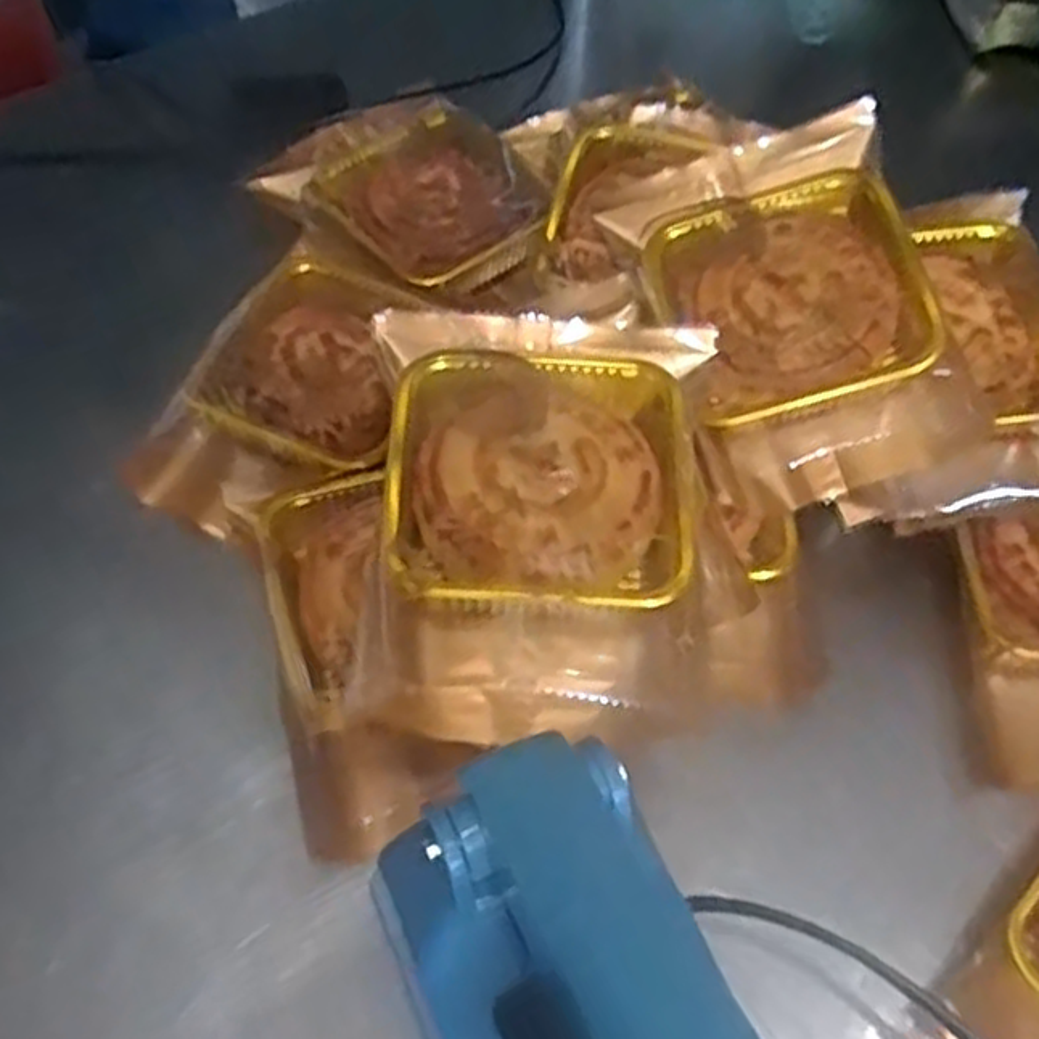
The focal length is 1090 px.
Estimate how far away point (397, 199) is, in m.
0.467
